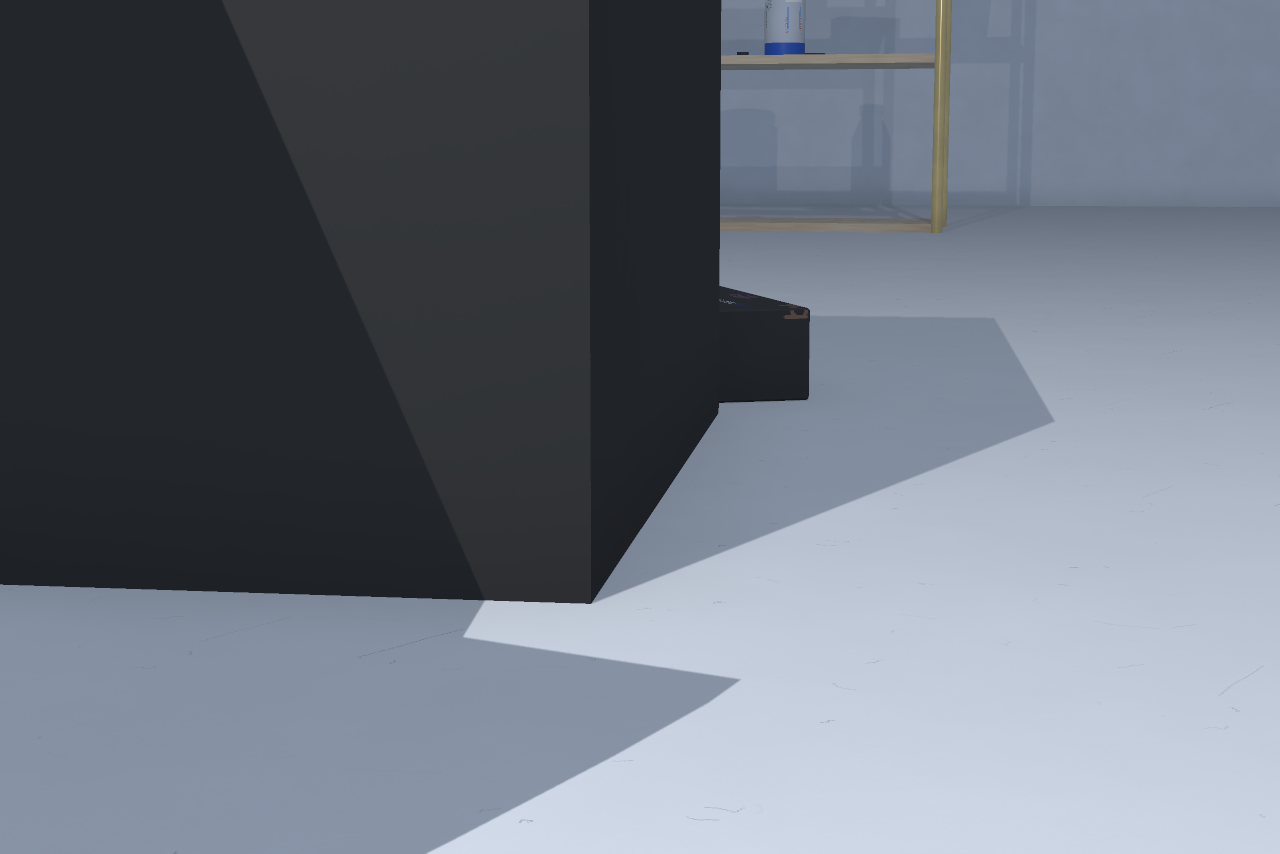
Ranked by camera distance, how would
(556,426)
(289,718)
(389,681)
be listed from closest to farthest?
(289,718) → (389,681) → (556,426)

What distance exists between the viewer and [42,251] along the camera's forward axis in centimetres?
41.2

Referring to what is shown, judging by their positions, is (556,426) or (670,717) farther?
(556,426)

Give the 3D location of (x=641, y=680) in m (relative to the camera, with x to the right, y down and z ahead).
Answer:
(0.000, 0.047, 0.348)

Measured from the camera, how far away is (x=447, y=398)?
0.404 meters

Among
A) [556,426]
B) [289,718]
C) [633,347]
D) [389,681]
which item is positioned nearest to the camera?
[289,718]

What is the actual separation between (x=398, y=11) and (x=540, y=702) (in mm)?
153

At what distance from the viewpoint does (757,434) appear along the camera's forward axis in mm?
648

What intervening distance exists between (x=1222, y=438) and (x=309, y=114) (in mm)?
368

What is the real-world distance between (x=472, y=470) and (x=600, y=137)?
3.05 inches

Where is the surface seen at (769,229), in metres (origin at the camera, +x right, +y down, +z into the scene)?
(0.155, -0.237, 2.244)

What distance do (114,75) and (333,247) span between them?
6.0 cm

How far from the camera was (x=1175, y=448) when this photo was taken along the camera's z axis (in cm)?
61.8

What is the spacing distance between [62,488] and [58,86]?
0.089 meters

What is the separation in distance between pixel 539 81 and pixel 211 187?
7.6 cm

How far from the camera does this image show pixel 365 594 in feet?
1.355

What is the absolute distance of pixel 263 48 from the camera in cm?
39.8

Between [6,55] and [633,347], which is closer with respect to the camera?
[6,55]

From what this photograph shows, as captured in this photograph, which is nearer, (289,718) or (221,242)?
(289,718)

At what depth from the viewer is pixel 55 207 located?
0.410 metres

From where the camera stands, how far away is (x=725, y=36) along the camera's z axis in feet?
10.884

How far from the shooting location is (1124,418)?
2.252ft

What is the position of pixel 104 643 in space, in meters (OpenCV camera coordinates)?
(-0.107, 0.043, 0.374)
